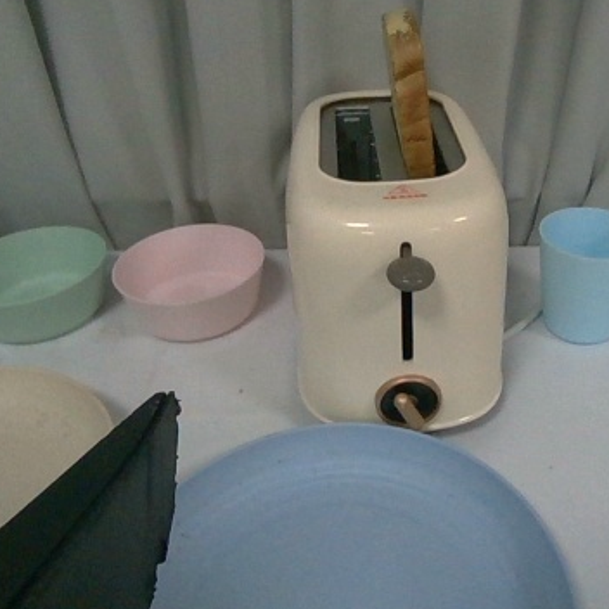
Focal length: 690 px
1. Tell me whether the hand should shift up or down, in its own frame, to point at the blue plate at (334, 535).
down
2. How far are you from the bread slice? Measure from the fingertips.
344 mm
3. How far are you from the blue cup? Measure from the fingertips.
420 mm
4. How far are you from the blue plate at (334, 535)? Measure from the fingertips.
301 mm
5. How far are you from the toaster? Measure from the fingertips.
263 mm
